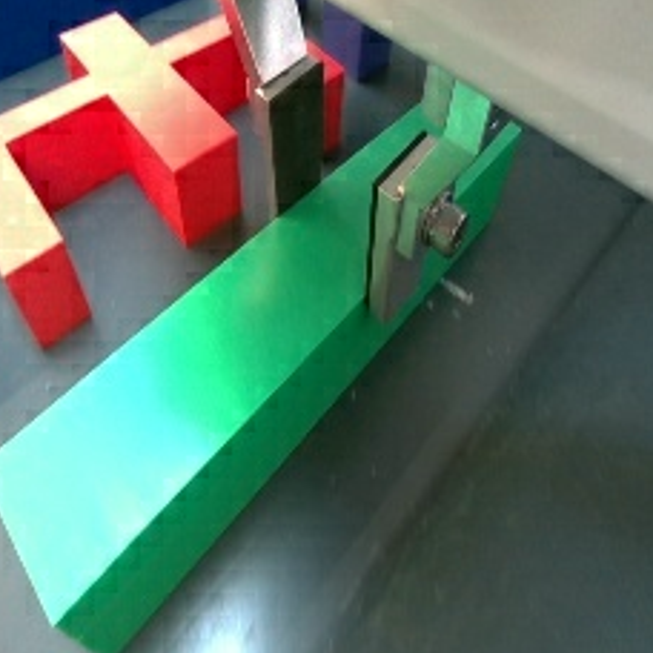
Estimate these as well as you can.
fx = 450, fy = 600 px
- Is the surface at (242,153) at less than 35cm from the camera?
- Yes.
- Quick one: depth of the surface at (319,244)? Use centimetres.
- 15cm.
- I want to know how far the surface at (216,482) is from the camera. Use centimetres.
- 12cm.
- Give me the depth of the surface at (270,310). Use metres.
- 0.14m.
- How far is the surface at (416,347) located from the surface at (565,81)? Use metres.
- 0.12m.
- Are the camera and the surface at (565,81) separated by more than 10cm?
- No.
